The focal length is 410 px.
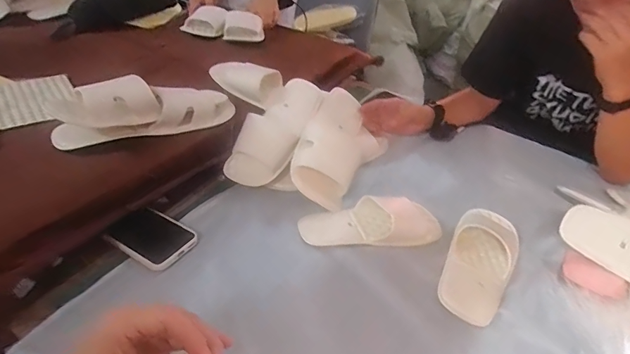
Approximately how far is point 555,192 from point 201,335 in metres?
0.738

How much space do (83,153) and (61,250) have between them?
17.8 cm

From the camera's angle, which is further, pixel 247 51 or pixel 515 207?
pixel 247 51

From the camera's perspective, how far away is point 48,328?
48.1 centimetres

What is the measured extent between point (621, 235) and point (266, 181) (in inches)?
22.17

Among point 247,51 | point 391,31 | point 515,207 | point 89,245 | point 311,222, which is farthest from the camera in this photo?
point 391,31

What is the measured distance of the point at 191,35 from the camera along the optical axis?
995mm

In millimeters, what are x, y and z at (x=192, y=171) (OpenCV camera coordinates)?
(-204, -9, 673)

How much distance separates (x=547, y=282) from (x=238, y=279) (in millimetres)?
460

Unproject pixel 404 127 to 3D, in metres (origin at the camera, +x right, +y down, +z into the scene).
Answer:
(0.185, -0.103, 0.852)

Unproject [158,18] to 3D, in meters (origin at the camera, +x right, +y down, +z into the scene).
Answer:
(-0.402, -0.407, 1.032)

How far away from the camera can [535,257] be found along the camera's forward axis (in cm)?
67.4

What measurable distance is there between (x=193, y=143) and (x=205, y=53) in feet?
1.413

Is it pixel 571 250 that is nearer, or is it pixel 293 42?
pixel 571 250

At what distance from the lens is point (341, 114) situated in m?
0.795

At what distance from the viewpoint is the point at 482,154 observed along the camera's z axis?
2.916 ft

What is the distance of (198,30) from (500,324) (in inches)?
33.81

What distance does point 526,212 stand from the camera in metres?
0.767

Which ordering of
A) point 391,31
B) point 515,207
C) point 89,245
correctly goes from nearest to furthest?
point 89,245
point 515,207
point 391,31

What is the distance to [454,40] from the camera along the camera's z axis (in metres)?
2.579

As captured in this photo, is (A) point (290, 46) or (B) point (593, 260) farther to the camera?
(A) point (290, 46)

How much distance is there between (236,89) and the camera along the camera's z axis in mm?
793

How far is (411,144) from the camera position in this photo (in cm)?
87.4
